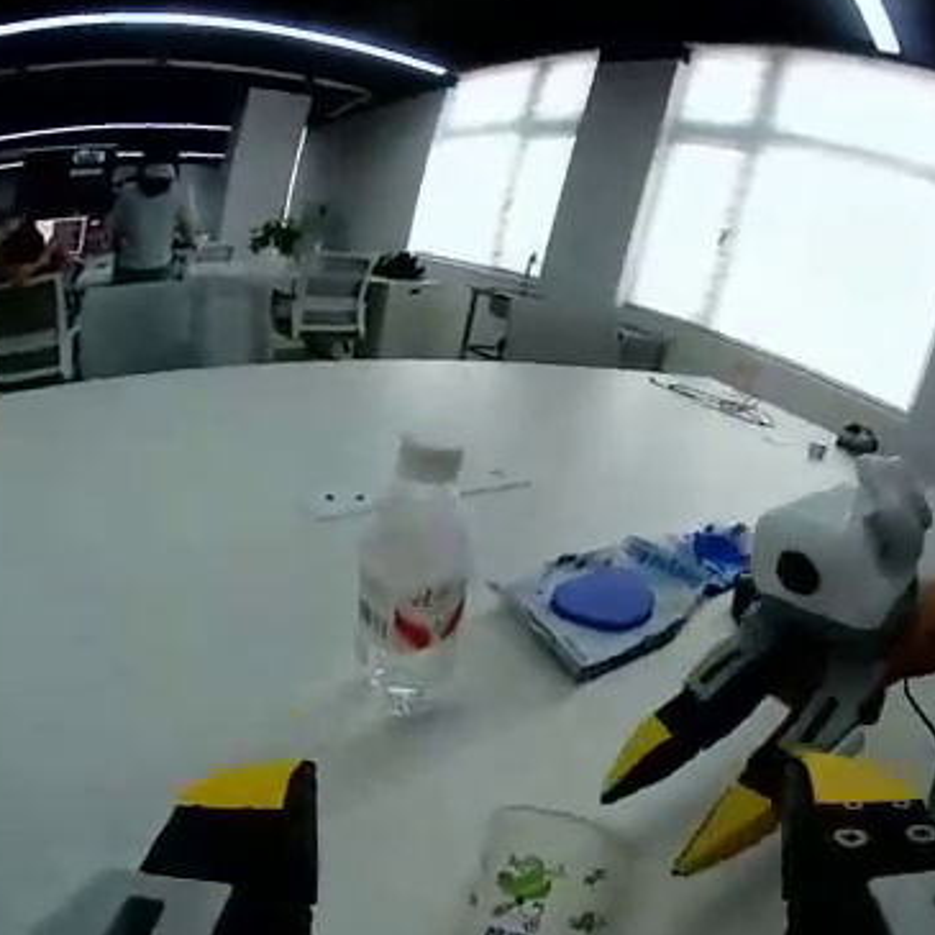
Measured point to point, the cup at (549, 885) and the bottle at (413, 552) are 6.6 in apart.
